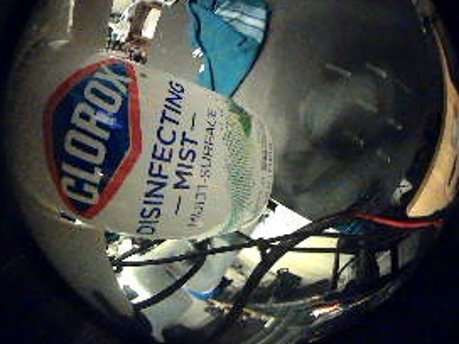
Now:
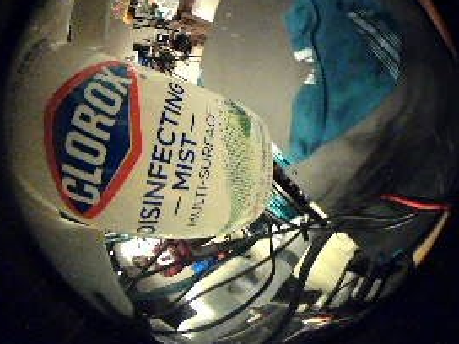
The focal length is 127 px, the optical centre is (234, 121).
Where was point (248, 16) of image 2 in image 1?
[172, 33]
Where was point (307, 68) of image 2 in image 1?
[200, 61]
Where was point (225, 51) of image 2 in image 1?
[158, 64]
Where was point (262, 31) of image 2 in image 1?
[178, 43]
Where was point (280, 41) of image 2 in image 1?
[188, 48]
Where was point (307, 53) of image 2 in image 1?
[198, 51]
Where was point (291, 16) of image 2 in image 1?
[191, 27]
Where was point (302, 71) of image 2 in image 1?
[199, 65]
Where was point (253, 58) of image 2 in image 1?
[173, 65]
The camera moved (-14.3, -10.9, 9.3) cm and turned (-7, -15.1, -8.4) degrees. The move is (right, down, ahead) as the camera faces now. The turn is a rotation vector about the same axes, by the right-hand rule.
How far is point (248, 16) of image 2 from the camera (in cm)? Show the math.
In image 1: (172, 33)
Lens distortion: too large to triangulate
Depth by eye ≈ 36.7 cm
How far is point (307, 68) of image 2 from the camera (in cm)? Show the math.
In image 1: (200, 61)
Lens distortion: too large to triangulate
Depth by eye ≈ 25.2 cm
